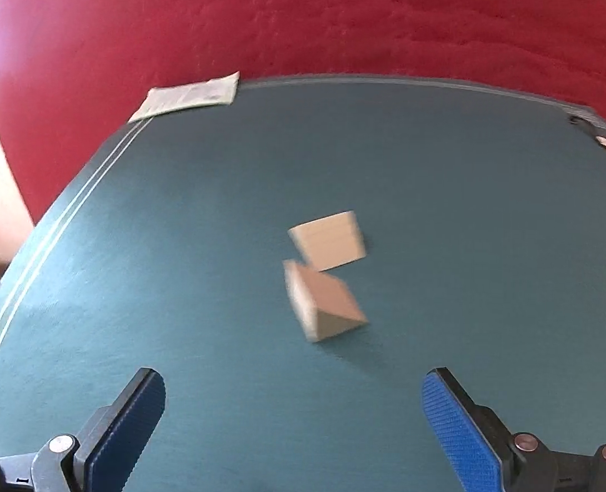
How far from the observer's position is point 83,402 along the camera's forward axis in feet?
0.432

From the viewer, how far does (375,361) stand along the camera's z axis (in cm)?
14.5

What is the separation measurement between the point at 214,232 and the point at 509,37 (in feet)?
1.798

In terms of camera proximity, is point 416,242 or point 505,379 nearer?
point 505,379

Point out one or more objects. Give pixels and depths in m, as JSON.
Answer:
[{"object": "flat pale wooden square block", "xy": [331, 240], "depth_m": 0.189}, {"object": "tan wooden wedge block", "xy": [325, 304], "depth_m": 0.144}]

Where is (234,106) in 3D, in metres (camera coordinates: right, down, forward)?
(-0.083, -0.174, 0.394)

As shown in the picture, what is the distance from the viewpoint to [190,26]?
1.410 feet

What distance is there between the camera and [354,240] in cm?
19.1

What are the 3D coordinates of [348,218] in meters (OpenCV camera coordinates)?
(0.025, -0.015, 0.191)

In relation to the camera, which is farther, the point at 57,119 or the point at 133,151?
the point at 57,119

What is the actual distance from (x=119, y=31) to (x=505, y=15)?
0.619m

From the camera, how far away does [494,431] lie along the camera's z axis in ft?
0.223

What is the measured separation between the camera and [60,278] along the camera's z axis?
197 mm

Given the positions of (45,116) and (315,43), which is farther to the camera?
(45,116)

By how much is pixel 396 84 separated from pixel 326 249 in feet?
1.172

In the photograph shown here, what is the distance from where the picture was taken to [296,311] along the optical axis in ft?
0.553

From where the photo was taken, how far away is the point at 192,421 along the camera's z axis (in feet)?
0.418

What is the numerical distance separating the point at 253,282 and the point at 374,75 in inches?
16.46
